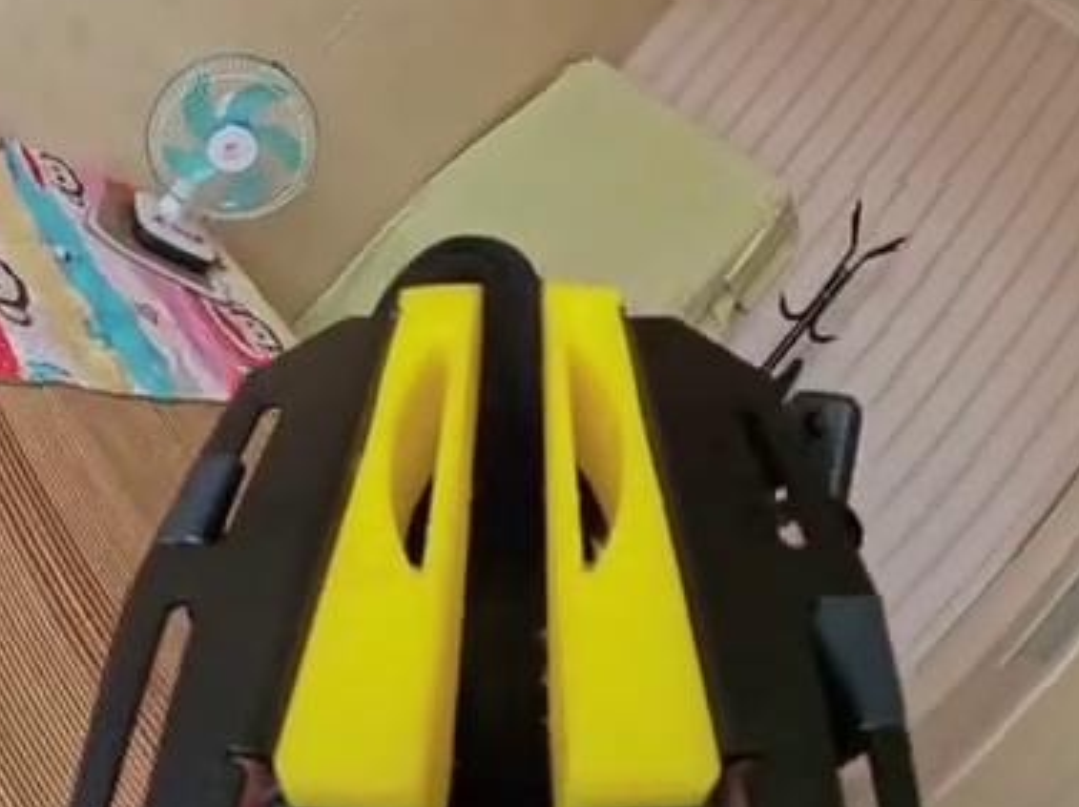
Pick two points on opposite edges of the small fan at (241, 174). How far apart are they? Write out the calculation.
Real span ~ 29.8 cm
Edges: (150, 128), (291, 199)
Span in the image = sqrt((291 - 150)**2 + (199 - 128)**2) = 158 px
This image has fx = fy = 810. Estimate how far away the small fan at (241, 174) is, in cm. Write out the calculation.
Depth = focal length * real span / span in the image = 810 * 29.8 / 158 = 152.8 cm
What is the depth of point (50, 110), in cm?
131.7
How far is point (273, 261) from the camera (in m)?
2.021
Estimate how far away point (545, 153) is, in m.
2.333
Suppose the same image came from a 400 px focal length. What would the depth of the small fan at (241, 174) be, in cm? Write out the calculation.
Depth = focal length * real span / span in the image = 400 * 29.8 / 158 = 75.4 cm
